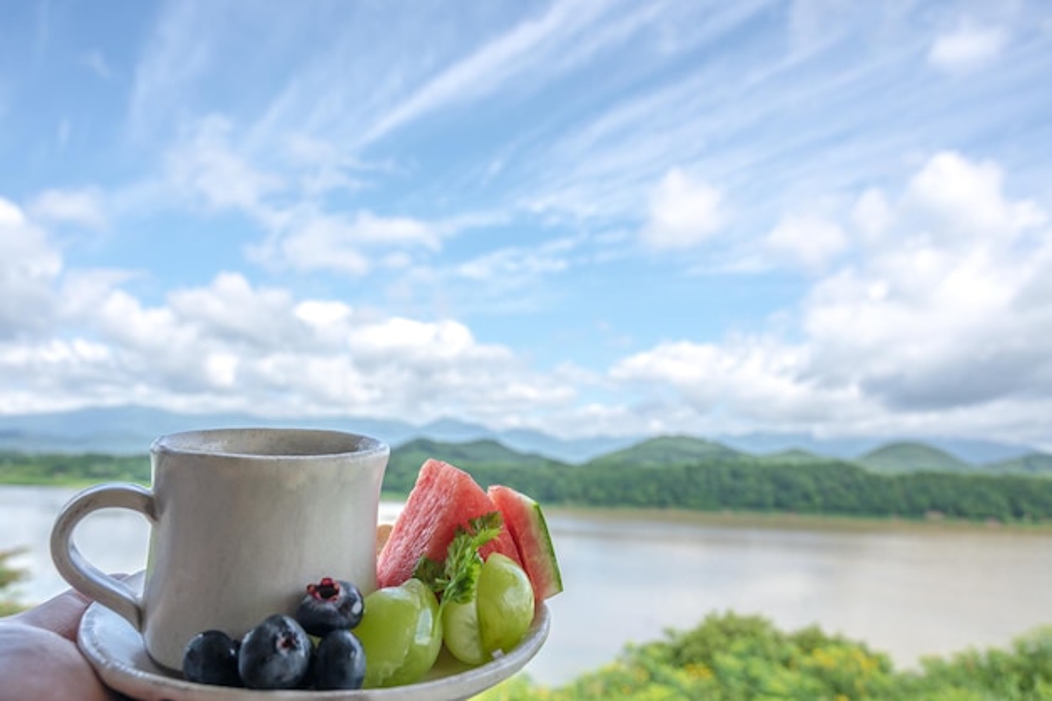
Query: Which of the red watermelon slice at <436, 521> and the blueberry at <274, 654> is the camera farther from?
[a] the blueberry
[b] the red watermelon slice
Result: b
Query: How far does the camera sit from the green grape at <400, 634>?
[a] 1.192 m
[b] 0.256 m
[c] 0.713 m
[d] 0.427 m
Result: d
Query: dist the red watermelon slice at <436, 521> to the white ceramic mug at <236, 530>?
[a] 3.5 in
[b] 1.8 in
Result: a
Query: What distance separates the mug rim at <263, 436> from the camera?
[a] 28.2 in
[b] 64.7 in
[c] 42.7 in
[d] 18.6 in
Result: d
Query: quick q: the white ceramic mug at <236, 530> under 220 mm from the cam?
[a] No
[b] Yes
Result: a
